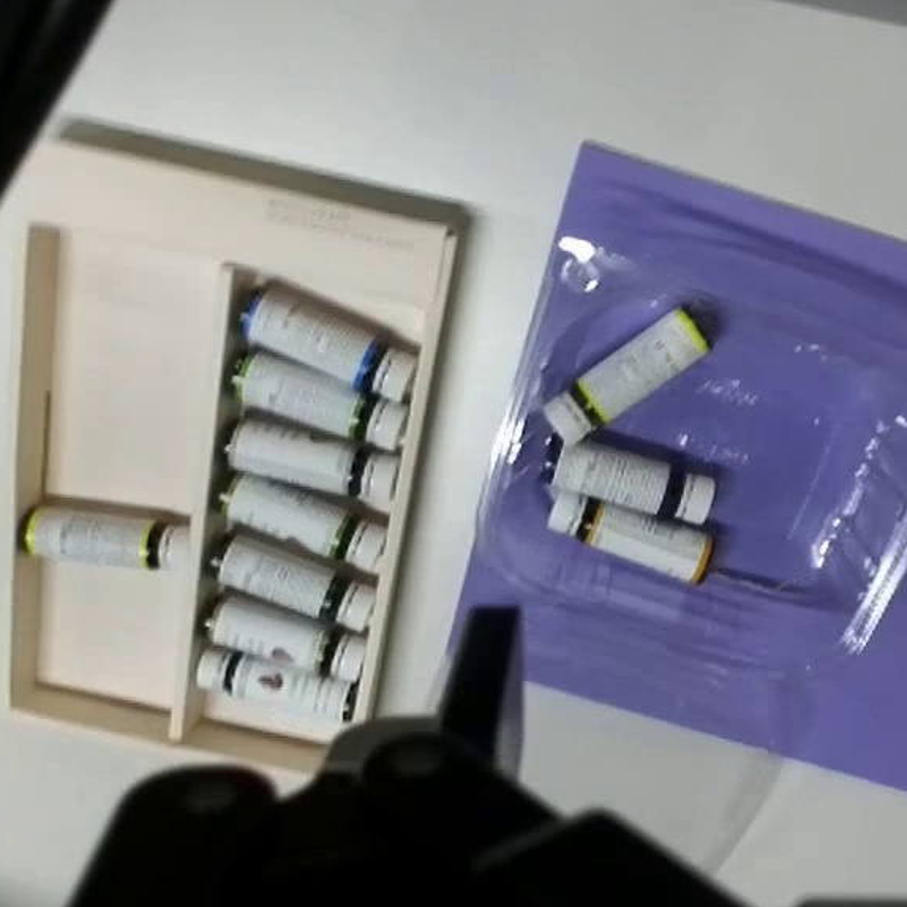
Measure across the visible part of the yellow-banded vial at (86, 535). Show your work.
Actual size ≈ 7.8 cm
Endpoints: (19, 529), (186, 545)
Size in pixels = √((186 - 19)² + (545 - 529)²) = 168 px
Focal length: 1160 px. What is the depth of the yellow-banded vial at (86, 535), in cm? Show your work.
Depth = focal length · actual size / size in pixels = 1160 · 7.8 / 168 = 53.9 cm
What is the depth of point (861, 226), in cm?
50.8
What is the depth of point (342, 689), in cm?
57.5
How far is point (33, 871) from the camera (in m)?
0.649
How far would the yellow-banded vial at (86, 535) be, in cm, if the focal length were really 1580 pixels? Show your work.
Depth = focal length · actual size / size in pixels = 1580 · 7.8 / 168 = 73.4 cm
